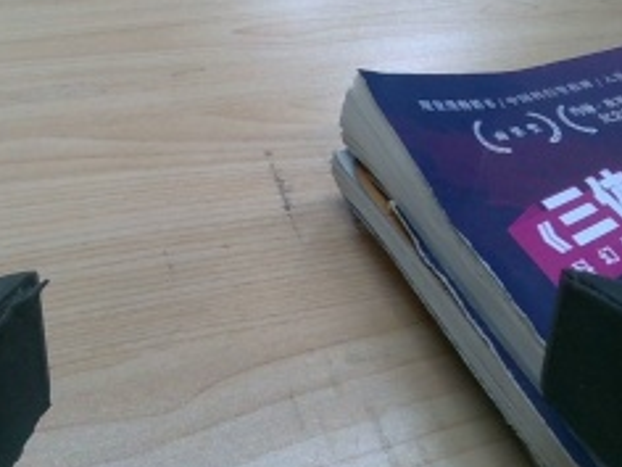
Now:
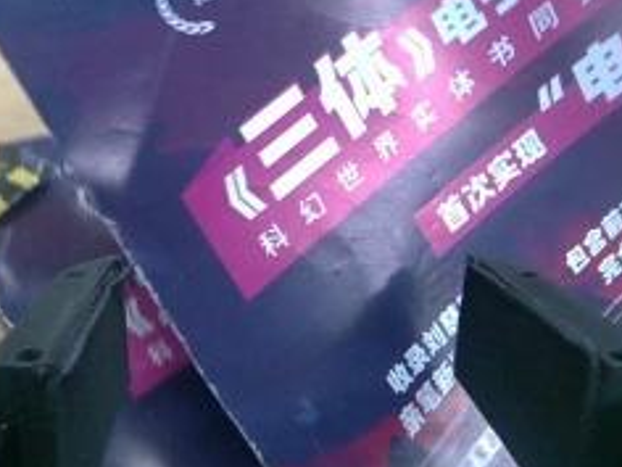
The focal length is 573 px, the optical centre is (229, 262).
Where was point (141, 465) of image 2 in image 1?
hidden
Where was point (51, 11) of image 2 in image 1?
moved
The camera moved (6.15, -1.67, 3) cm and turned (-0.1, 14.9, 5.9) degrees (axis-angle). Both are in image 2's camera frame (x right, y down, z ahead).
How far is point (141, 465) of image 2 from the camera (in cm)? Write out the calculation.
Match in image 1: hidden, so can't triangulate
Estimated depth ~ 11.3 cm
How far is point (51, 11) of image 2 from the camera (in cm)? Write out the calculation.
Match in image 1: it moved, so can't triangulate
Estimated depth ~ 9.8 cm
